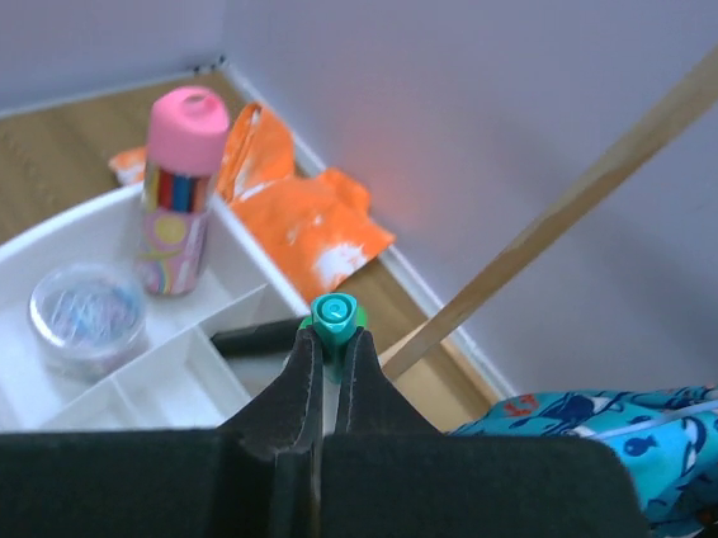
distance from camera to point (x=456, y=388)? 60.4 centimetres
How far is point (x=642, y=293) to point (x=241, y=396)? 41.2 centimetres
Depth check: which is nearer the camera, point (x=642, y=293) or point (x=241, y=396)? Point (x=241, y=396)
